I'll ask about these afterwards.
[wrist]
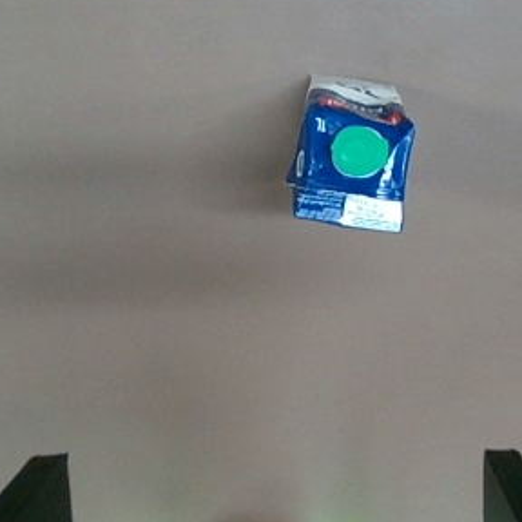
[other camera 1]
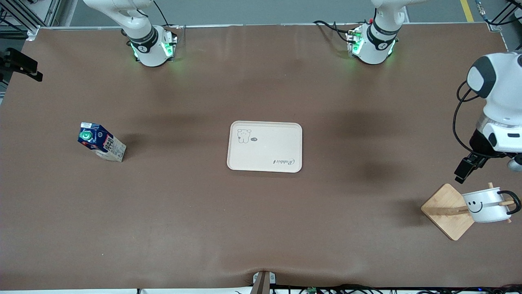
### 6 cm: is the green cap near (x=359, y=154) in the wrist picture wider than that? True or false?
false

